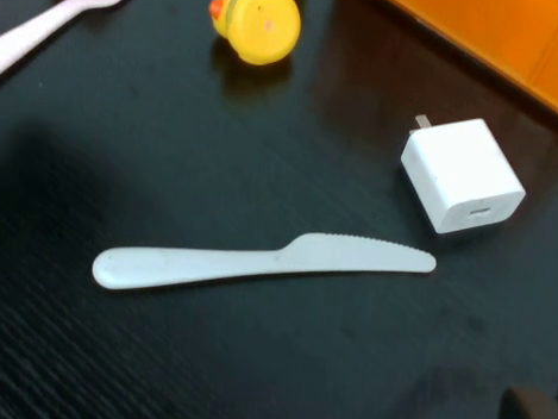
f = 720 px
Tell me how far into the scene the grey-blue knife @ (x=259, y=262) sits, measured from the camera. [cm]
~37 cm
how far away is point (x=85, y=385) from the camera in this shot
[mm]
~325 mm
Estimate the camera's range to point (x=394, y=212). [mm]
~404 mm
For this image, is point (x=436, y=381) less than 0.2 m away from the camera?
nope
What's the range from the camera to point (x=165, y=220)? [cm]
~38 cm
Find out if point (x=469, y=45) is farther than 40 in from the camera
nope
